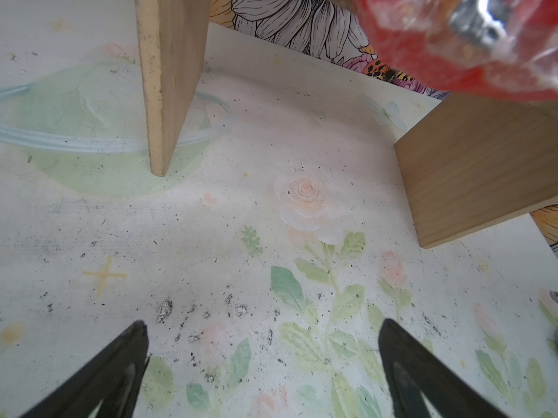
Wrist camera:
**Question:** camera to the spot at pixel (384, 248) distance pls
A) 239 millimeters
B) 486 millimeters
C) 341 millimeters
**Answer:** C)

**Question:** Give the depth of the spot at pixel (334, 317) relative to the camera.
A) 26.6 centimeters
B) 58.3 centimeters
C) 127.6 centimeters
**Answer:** A)

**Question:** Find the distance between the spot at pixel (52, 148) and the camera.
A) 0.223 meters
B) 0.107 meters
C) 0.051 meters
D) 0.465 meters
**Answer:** A)

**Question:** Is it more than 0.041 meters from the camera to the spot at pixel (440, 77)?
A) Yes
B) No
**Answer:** A)

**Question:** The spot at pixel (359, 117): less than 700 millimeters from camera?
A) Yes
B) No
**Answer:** A)

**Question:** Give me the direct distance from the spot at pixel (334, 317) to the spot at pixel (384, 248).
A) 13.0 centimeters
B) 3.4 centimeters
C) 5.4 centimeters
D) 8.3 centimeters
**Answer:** A)

